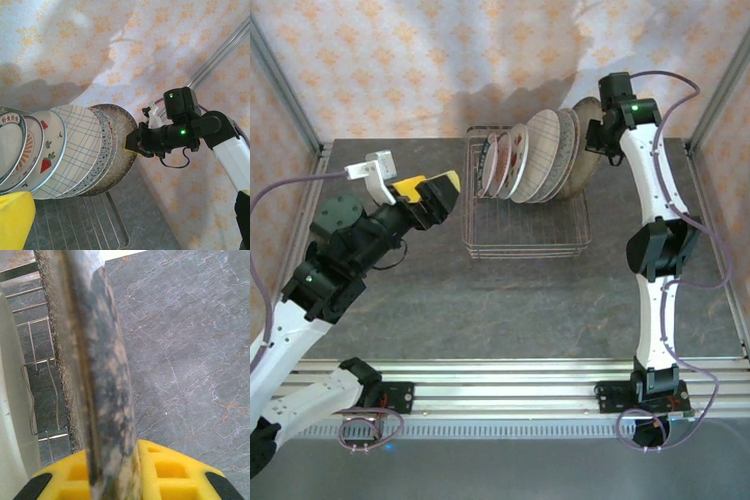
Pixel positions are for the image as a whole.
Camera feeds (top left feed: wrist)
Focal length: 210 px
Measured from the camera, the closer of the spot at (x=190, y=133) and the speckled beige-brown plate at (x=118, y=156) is the spot at (x=190, y=133).
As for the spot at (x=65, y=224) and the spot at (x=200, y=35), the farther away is the spot at (x=200, y=35).
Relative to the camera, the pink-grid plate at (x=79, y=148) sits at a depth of 0.49 m.
